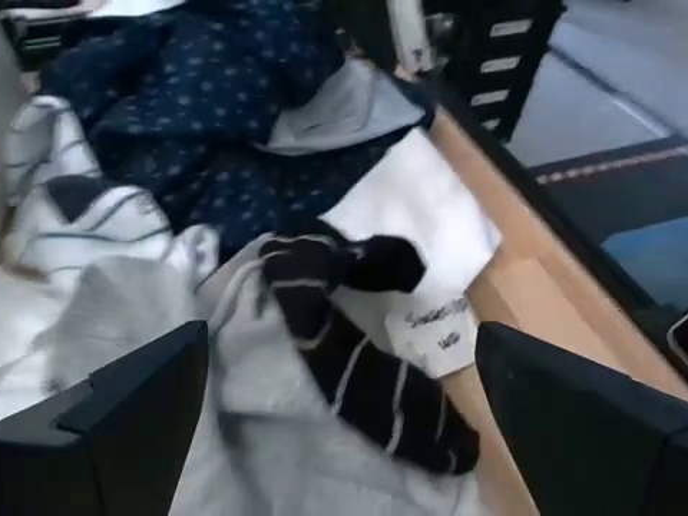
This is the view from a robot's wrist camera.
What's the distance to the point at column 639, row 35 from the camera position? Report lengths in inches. The point at column 639, row 35 sits about 95.7 in away.
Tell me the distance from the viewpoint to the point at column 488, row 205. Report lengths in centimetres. It's about 30.3 cm away.
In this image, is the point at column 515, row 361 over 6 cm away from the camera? Yes.
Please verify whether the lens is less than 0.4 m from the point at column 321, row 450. Yes.
